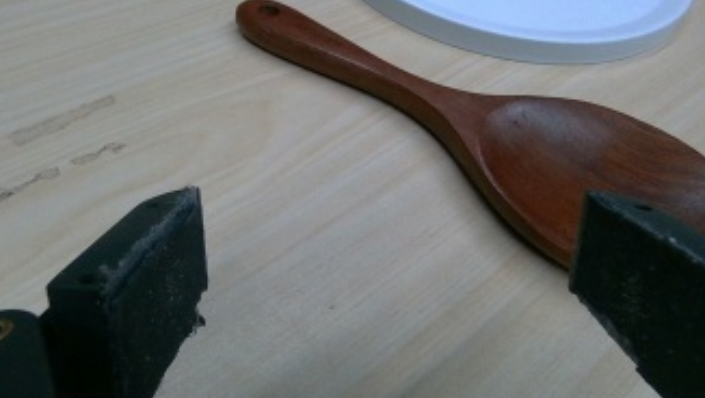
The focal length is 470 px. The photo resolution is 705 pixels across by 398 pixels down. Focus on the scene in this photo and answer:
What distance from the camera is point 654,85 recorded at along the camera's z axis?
0.217m

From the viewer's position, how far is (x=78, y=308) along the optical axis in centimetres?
6.2

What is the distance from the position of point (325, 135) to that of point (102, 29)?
120 millimetres

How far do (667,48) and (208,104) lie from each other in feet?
0.744

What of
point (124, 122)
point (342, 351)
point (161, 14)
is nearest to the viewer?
point (342, 351)

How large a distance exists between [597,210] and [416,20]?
0.537 feet

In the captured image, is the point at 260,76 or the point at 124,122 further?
the point at 260,76

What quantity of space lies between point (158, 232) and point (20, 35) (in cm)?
18.9

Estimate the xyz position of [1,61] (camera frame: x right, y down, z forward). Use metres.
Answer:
(-0.149, -0.058, 0.192)

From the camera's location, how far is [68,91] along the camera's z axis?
0.185 m

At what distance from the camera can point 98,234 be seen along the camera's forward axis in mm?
148

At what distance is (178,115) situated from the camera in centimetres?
18.2

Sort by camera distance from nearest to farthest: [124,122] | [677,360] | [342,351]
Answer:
[677,360] < [342,351] < [124,122]

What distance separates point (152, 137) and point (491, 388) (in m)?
0.143

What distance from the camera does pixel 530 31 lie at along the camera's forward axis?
0.716 ft

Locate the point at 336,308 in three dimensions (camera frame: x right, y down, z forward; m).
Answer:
(-0.005, 0.033, 0.141)

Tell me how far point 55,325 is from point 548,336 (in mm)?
128

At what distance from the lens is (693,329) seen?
6.9 centimetres

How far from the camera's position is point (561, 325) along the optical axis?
14.4 cm

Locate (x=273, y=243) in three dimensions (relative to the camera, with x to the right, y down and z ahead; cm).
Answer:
(-2.6, 1.4, 15.2)

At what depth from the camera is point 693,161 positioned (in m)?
0.169

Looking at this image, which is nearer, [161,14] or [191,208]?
[191,208]

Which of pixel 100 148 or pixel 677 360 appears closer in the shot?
pixel 677 360
